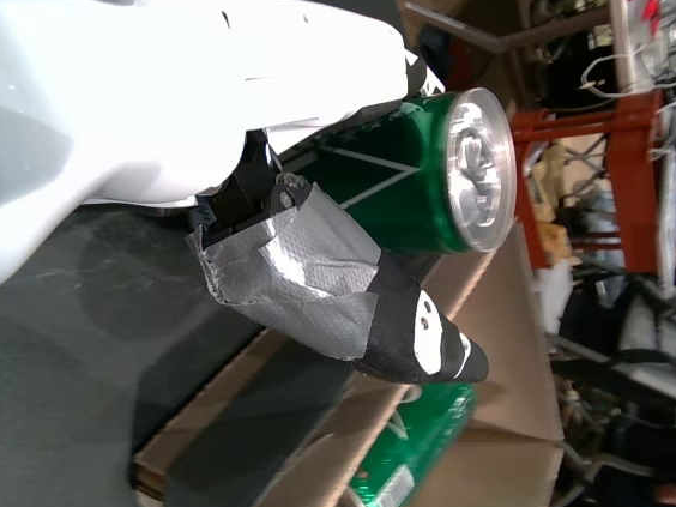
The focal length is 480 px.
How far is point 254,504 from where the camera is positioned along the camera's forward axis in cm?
15.8

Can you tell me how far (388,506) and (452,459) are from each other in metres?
0.15

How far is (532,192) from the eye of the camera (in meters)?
1.29

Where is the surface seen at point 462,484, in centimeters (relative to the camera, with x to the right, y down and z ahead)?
(9.4, 17.4, 35.6)

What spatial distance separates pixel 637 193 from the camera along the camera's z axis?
1102 mm

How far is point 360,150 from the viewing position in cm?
16.1

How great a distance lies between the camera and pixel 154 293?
0.21 m

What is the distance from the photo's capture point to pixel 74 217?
190 mm

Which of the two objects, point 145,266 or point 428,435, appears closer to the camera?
point 145,266

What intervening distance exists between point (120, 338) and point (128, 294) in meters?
0.02

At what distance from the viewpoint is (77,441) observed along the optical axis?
18.9 cm

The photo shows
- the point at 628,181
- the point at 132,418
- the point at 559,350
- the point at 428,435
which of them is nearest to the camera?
the point at 132,418

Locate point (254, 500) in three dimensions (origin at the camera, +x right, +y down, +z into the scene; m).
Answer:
(-0.028, 0.082, 0.159)

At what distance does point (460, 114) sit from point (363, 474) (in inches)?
7.14

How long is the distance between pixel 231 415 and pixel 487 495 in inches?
9.10

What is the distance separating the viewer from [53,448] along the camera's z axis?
0.18m

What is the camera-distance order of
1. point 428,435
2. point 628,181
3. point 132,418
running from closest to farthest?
point 132,418, point 428,435, point 628,181

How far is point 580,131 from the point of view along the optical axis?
116.2 centimetres

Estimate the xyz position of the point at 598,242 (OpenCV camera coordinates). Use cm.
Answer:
(80.5, -3.3, 143.6)

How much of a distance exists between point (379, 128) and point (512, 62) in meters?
2.58

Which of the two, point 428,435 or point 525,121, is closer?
point 428,435

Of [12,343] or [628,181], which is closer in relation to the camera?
[12,343]

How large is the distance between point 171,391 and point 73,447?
44 mm
